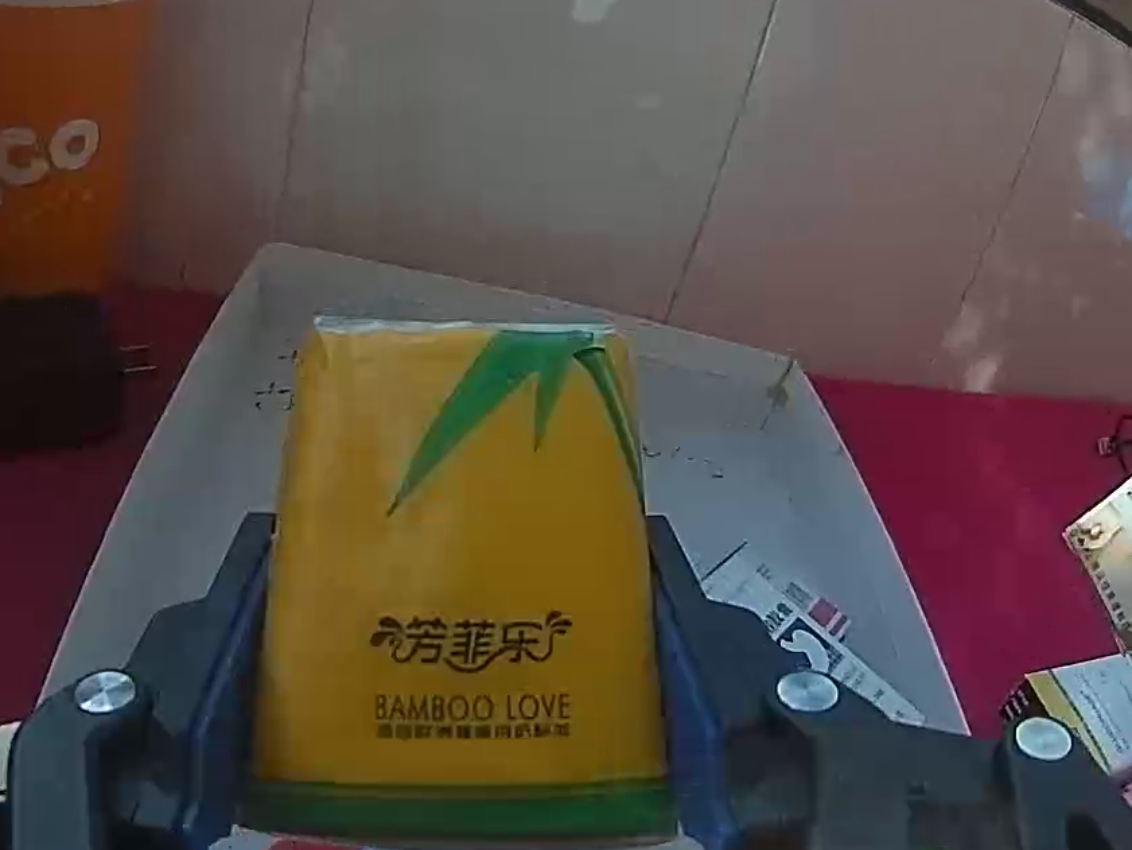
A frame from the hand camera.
Q1. Measuring x from the photo's centre, increasing to the right, is the white tray near (745, 462)'s horizontal error positive or negative?
A1. positive

Q2. Which side should I shove the white tray near (745, 462) from, right or left, so it slides out of the frame across the closer side edge?
A2. left

